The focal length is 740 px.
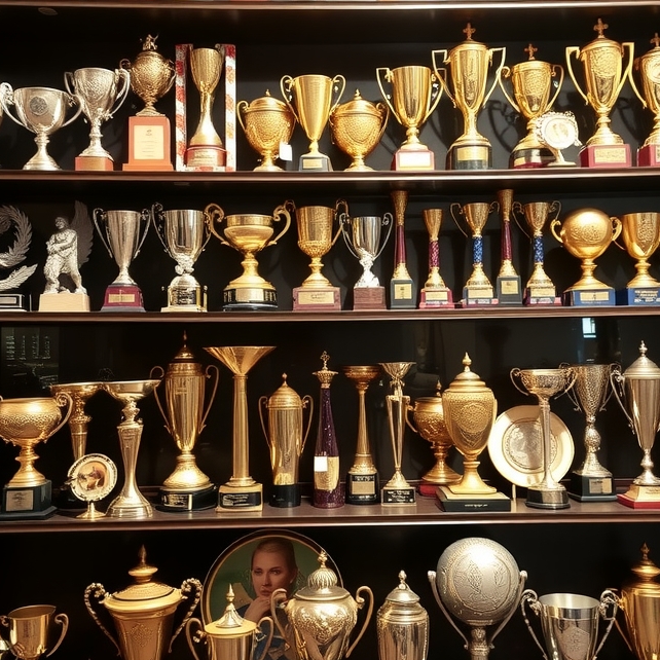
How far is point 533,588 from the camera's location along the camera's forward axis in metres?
2.31

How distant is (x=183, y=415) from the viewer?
2138mm

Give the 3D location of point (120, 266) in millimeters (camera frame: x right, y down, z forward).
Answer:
(-615, -186, 2157)

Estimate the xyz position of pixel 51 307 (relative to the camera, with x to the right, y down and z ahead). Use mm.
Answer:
(-779, -62, 2056)

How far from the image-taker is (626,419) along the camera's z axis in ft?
7.67

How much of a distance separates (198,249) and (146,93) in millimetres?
503

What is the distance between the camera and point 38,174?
6.58ft

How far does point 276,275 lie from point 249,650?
1.08 meters

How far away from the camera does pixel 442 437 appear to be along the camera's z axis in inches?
86.7

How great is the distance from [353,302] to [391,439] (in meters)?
0.45

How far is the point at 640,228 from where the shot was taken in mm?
2196

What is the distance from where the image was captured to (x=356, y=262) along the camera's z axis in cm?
234

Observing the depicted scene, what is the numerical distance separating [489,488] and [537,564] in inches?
15.5

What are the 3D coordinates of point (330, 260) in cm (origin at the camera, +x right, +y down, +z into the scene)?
(0, -22, 234)

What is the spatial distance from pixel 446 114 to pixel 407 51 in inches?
9.5

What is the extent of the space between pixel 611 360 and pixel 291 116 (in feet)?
4.09

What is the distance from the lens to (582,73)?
7.64 ft

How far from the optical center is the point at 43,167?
2.09 metres
